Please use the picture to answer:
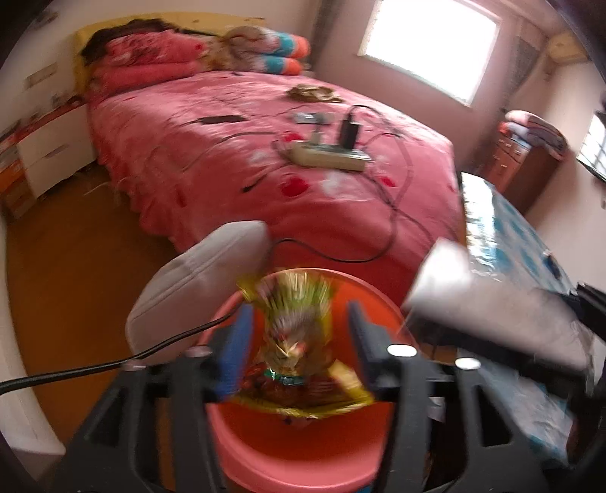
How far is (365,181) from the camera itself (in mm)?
444

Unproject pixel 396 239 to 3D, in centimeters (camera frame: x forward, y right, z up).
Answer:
(33.5, 14.7, 1.3)

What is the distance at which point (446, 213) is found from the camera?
46.0 cm

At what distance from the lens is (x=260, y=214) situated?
370mm

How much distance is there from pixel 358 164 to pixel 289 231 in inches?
9.41

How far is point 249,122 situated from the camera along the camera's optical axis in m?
0.576

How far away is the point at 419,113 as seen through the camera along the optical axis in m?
2.055

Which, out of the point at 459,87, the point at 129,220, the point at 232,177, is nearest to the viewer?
the point at 232,177

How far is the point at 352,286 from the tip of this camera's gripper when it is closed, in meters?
0.119

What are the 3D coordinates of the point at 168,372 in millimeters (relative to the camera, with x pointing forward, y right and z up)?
(63, -46, -43)

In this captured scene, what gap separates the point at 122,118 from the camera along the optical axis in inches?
22.39

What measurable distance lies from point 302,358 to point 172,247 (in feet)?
2.367

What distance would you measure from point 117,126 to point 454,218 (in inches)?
44.01

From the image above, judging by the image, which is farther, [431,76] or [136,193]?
[431,76]

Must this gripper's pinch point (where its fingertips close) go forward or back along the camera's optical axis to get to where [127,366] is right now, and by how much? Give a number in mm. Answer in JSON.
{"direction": "back", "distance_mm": 70}

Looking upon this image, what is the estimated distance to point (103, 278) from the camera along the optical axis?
0.577 m

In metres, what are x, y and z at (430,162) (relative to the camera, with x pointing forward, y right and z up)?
(0.674, 0.449, 0.295)

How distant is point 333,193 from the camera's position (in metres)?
0.372

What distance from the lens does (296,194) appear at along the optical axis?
0.369m

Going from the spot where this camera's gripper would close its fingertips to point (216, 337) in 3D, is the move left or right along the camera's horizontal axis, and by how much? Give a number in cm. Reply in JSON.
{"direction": "left", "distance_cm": 3.4}

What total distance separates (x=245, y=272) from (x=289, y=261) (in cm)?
7.8

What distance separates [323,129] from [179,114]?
0.446m

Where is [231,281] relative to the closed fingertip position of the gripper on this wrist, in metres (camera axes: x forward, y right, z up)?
(0.160, -0.089, -0.009)

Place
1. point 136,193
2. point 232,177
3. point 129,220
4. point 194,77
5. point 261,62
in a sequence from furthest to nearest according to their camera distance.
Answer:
point 261,62, point 194,77, point 129,220, point 136,193, point 232,177

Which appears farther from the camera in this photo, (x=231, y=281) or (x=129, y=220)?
(x=129, y=220)

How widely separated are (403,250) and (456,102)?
2626 mm

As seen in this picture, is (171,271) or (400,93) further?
(400,93)
